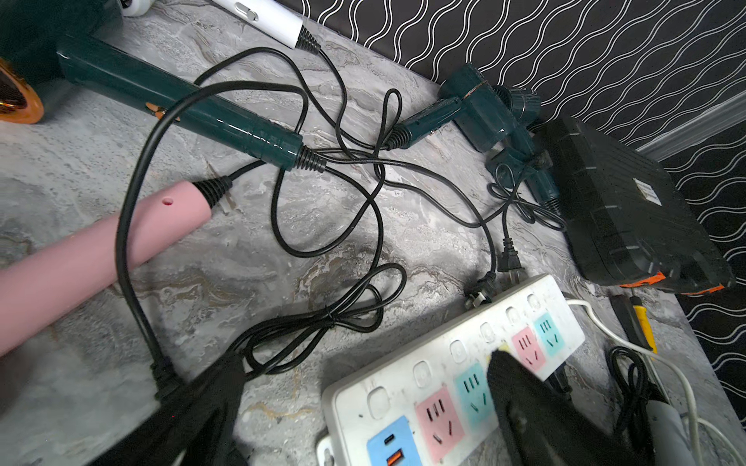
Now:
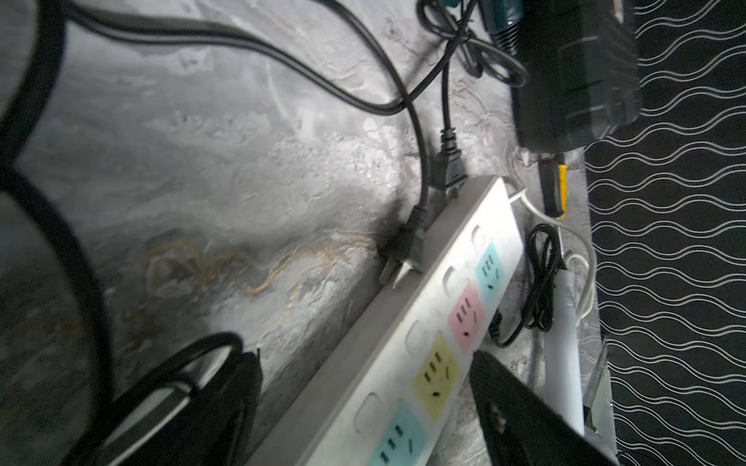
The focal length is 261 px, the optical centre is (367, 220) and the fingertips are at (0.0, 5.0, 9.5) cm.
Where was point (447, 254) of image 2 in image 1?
[507, 298]
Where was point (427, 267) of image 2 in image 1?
[494, 300]
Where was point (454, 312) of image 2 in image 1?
[516, 337]
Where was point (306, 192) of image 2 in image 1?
[429, 247]
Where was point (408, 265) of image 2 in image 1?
[482, 295]
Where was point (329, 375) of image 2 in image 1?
[430, 333]
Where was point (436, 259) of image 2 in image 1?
[500, 298]
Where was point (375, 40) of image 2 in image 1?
[465, 196]
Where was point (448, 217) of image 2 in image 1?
[511, 289]
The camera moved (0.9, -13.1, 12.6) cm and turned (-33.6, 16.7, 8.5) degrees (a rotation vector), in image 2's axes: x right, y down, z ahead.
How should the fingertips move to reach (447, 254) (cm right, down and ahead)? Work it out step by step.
Same point in image 1: (507, 298)
Lens distortion: small
Corrected for the turn = (507, 298) rotated by (33.6, -16.7, -8.5) degrees = (418, 125)
Disparity in y = 125 - 254 = -129 px
Pixels from centre = 125 - 220 = -95 px
Depth = (focal length * move down - pixels from centre * move ahead) / disparity = (261 * (-13.1) - (-95) * 12.6) / (-129) = (-3419.1 - (-1197)) / (-129) = -2222.1 / (-129) = 17.2 cm
Right of the camera = (x - centre x) * depth / focal length = (447 - 367) * 17.2 / 261 = 5.3 cm
Down from the camera = (y - centre y) * depth / focal length = (254 - 220) * 17.2 / 261 = 2.2 cm
Offset = (right, down, depth) - fingertips = (5.3, 2.2, 17.2) - (0.0, 5.0, 9.5) = (5.3, -2.8, 7.7) cm
Is that point where the fingertips would close? no
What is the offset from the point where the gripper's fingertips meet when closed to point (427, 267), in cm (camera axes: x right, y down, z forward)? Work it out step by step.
Same point in image 1: (494, 300)
Lens distortion: small
Corrected for the turn = (494, 300) rotated by (33.6, -16.7, -8.5) degrees = (407, 129)
Disparity in y = 129 - 267 = -138 px
Pixels from centre = 129 - 220 = -91 px
Depth = (focal length * move down - pixels from centre * move ahead) / disparity = (261 * (-13.1) - (-91) * 12.6) / (-138) = (-3419.1 - (-1146.6)) / (-138) = -2272.5 / (-138) = 16.5 cm
Right of the camera ≈ 3.8 cm
Down from the camera ≈ 2.8 cm
Offset = (right, down, depth) - fingertips = (3.8, 2.8, 16.5) - (0.0, 5.0, 9.5) = (3.8, -2.2, 7.0) cm
Is that point where the fingertips would close? no
